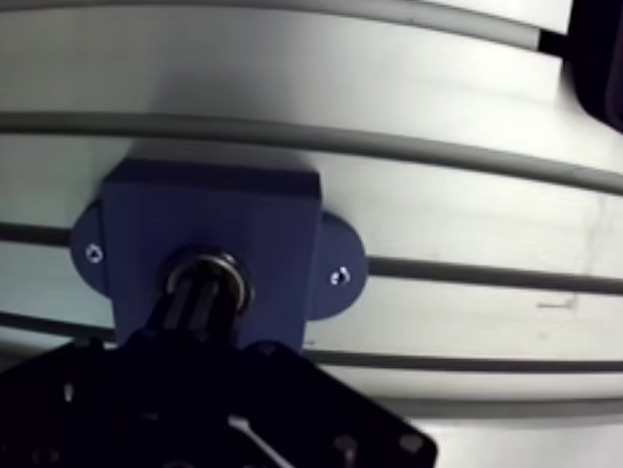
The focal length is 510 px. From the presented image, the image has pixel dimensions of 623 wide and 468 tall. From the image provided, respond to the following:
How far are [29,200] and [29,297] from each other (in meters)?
0.051

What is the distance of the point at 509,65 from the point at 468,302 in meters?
0.101

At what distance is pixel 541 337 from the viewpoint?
223mm

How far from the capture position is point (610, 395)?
0.247 metres

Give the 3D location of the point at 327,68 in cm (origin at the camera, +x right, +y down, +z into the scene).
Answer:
(0.6, -5.7, 16.9)

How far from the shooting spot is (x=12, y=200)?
18.8cm

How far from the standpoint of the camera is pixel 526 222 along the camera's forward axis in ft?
0.644

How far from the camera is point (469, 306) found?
0.703ft

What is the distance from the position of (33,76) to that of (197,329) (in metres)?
0.117

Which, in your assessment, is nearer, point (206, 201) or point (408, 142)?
point (206, 201)

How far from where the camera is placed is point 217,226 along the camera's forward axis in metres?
0.169

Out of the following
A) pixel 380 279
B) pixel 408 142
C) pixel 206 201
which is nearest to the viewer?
pixel 206 201

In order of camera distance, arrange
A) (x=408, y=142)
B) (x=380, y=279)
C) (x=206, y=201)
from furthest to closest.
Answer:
(x=380, y=279), (x=408, y=142), (x=206, y=201)

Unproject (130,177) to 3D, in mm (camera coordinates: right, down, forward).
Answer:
(-61, -19, 165)

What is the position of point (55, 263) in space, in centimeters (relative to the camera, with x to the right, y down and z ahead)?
(-11.2, 1.3, 20.3)

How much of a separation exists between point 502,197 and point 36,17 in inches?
7.52

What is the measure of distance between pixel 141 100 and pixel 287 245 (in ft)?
0.243

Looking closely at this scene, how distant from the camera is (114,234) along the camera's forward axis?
168 millimetres

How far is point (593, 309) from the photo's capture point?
0.217 metres

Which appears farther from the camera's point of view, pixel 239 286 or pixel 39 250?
pixel 39 250

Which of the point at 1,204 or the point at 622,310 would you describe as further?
the point at 622,310

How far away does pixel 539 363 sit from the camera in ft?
0.776

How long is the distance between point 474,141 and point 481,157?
11 mm
